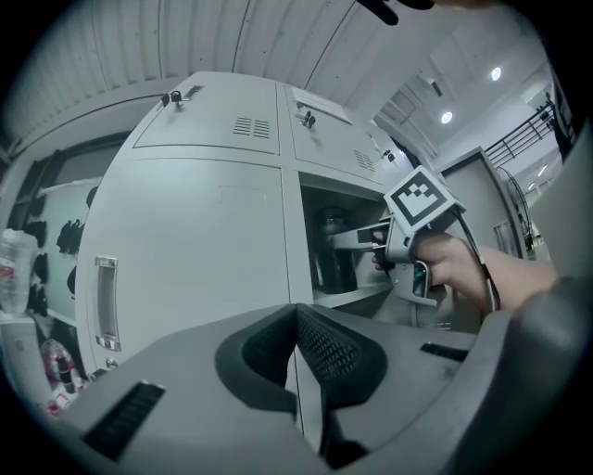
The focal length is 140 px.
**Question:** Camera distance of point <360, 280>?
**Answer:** Point <360, 280> sits about 0.426 m away.

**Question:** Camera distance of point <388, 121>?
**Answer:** Point <388, 121> sits about 3.040 m away.

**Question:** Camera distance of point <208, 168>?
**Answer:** Point <208, 168> sits about 0.171 m away.

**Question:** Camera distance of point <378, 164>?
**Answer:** Point <378, 164> sits about 0.373 m away.

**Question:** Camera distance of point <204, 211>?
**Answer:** Point <204, 211> sits about 0.154 m away.

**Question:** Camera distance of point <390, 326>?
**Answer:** Point <390, 326> sits about 0.065 m away.

